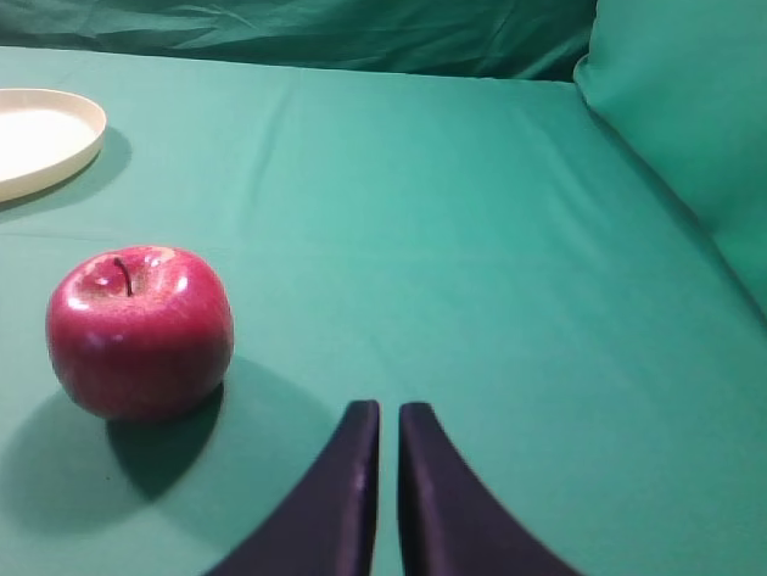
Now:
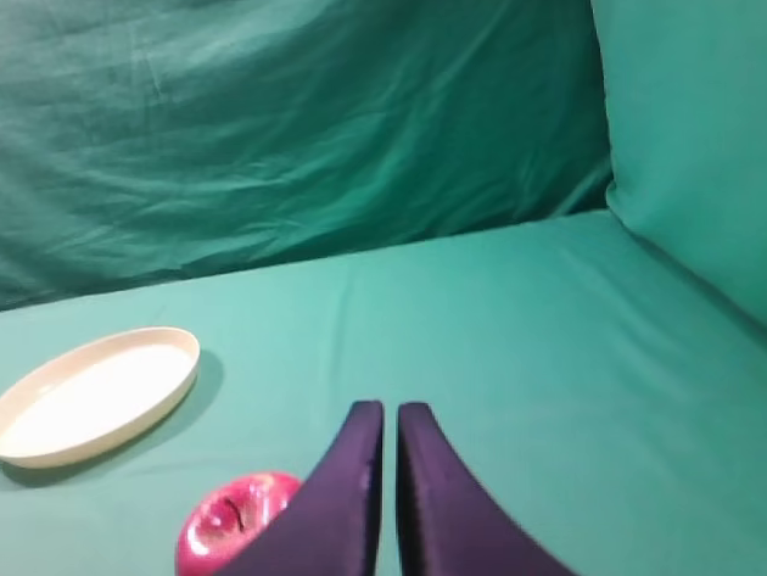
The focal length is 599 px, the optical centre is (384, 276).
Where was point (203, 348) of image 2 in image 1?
[110, 125]
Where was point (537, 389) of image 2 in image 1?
[465, 235]
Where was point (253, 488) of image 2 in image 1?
[149, 259]
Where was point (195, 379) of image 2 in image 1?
[97, 154]
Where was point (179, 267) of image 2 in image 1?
[94, 36]
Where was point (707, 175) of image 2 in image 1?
[693, 53]
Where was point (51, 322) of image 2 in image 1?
out of view
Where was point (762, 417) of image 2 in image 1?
[672, 298]
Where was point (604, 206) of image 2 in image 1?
[570, 80]
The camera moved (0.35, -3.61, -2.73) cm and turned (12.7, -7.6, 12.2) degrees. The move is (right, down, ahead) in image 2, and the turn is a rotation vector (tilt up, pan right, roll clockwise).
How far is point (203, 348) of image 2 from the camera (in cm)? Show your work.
Match in image 1: (110, 125)
Lens distortion: small
Without the rotation = (110, 125) rotated by (-12.7, 7.6, -12.2) degrees = (195, 313)
Disparity in y = 313 - 348 = -35 px
Pixels from centre = 313 - 276 = 37 px
Depth = (focal length * move down - pixels from centre * move ahead) / disparity = (599 * (-3.61) - 37 * (-2.73)) / (-35) = (-2162.39 - (-101.01)) / (-35) = -2061.38 / (-35) = 58.9 cm
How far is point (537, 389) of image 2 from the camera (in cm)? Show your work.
Match in image 1: (465, 235)
Lens distortion: small
Without the rotation = (465, 235) rotated by (-12.7, 7.6, -12.2) degrees = (552, 343)
Disparity in y = 343 - 389 = -46 px
Pixels from centre = 343 - 276 = 67 px
Depth = (focal length * move down - pixels from centre * move ahead) / disparity = (599 * (-3.61) - 67 * (-2.73)) / (-46) = (-2162.39 - (-182.91)) / (-46) = -1979.48 / (-46) = 43.0 cm
